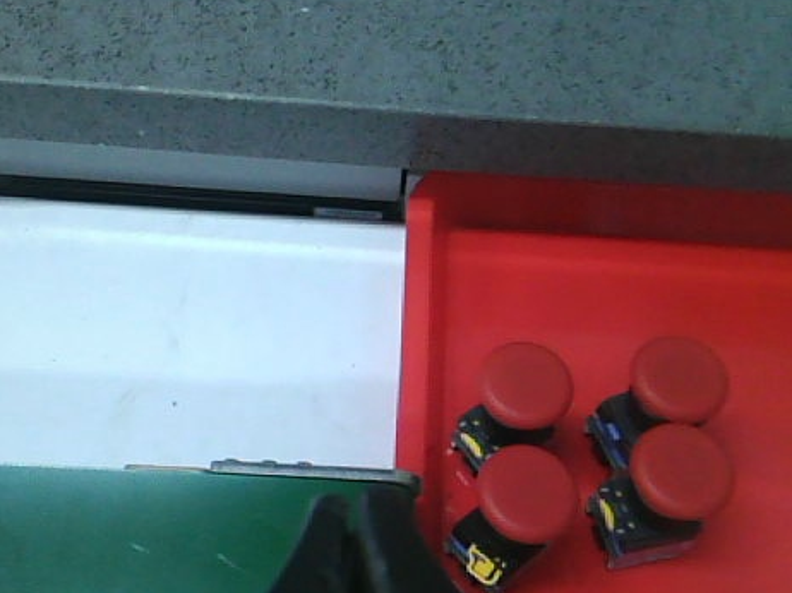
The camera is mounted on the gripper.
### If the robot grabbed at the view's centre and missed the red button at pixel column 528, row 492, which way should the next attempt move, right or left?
right

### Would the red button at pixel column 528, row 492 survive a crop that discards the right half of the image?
no

